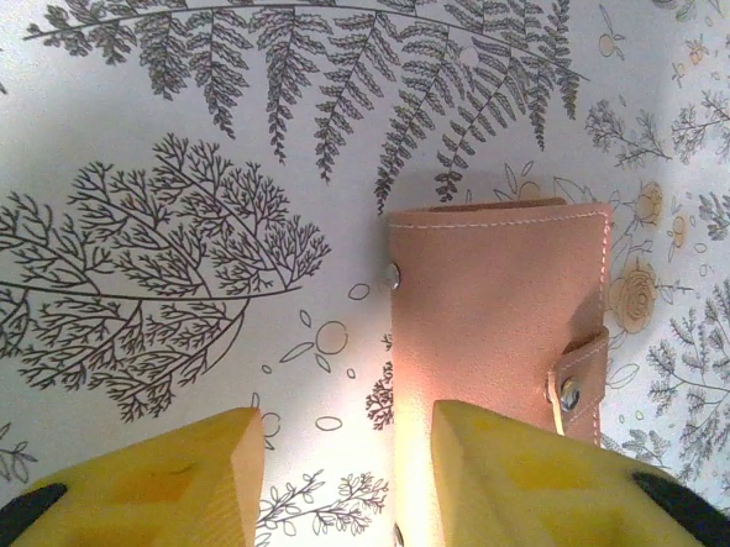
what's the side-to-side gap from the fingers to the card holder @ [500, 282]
Right by 38 millimeters
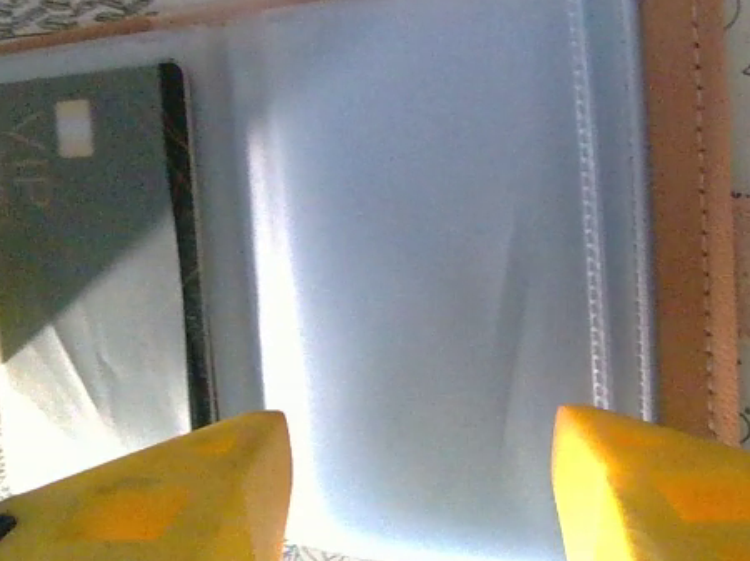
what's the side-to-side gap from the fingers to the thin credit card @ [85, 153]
Left by 64 millimeters
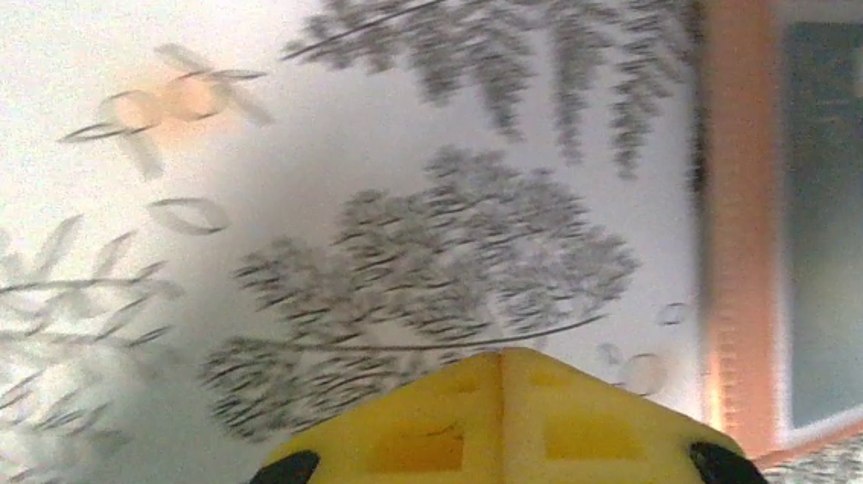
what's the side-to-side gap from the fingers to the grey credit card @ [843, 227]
Right by 74 millimeters
